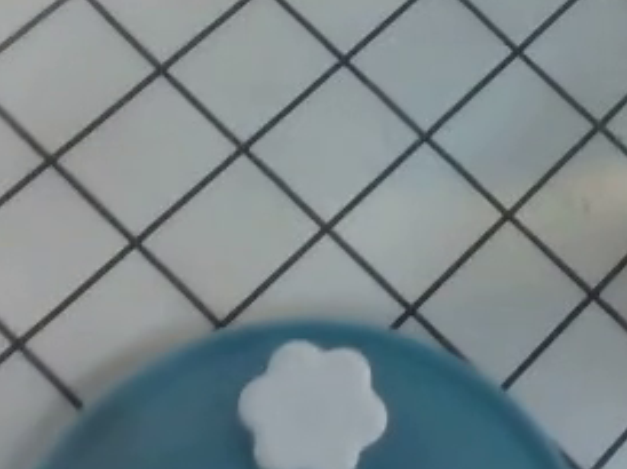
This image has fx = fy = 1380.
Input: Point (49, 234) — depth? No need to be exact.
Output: Roughly 0.48 m.
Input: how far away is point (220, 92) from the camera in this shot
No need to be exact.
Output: Roughly 0.49 m.
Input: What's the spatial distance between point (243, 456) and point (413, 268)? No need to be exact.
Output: Roughly 0.09 m.
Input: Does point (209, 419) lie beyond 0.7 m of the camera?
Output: No.
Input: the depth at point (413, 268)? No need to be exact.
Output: Roughly 0.48 m.
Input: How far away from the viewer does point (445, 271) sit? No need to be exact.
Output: Roughly 0.48 m.
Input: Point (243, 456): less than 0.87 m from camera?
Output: Yes.
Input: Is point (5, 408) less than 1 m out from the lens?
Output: Yes.
